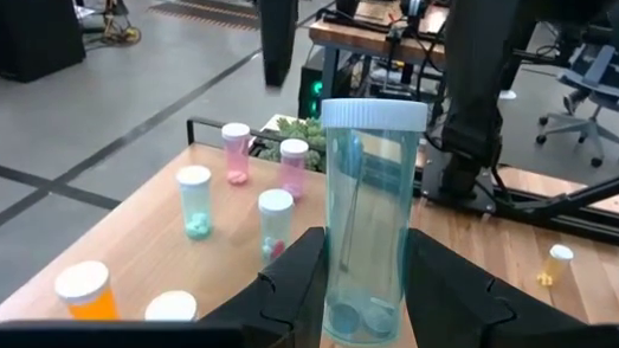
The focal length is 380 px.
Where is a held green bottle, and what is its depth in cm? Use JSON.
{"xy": [368, 218], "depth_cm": 9.8}
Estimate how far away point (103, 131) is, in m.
2.253
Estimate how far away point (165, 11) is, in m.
4.421
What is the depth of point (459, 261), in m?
0.083
